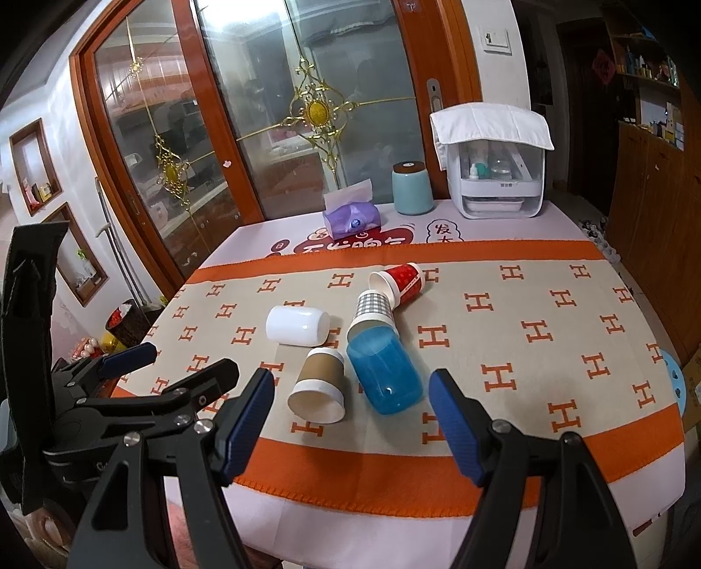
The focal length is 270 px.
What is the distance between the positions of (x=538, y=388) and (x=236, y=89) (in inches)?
42.53

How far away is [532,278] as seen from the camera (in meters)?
0.431

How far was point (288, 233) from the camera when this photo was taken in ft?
2.616

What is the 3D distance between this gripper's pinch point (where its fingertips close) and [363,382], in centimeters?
20.7

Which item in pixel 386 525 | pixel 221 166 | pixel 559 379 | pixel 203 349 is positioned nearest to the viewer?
pixel 386 525

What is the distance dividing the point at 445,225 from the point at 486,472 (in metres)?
0.652

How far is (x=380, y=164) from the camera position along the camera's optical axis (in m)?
0.774

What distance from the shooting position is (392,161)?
2.489 ft

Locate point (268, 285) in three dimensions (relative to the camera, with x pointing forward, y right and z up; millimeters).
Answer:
(598, -191, 37)

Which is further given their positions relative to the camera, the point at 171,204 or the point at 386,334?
the point at 171,204

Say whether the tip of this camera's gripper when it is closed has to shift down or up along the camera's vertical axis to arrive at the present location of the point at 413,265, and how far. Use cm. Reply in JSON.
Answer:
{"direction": "up", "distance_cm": 9.8}

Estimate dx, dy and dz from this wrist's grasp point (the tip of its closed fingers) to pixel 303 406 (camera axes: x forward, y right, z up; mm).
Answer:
(180, -60, -94)

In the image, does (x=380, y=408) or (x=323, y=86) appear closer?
(x=380, y=408)

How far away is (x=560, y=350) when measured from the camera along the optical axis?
0.311 metres

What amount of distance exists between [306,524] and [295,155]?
0.934 m

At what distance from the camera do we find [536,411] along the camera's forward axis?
0.861ft

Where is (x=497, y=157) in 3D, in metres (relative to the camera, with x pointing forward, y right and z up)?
(0.519, 0.360, 0.354)

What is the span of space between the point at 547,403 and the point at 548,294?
22.0 centimetres

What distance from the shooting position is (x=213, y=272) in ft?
2.381

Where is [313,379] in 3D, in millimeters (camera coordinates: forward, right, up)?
(305, -45, -93)

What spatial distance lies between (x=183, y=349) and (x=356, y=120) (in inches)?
30.57

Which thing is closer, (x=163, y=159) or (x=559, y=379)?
(x=559, y=379)

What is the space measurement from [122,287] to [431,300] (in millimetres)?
1699

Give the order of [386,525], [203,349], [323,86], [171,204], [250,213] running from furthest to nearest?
1. [171,204]
2. [250,213]
3. [323,86]
4. [203,349]
5. [386,525]

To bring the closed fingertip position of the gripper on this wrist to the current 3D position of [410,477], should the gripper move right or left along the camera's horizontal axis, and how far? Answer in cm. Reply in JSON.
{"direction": "right", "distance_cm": 6.6}

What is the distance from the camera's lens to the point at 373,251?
0.608 m

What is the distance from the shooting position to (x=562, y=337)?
32.5cm
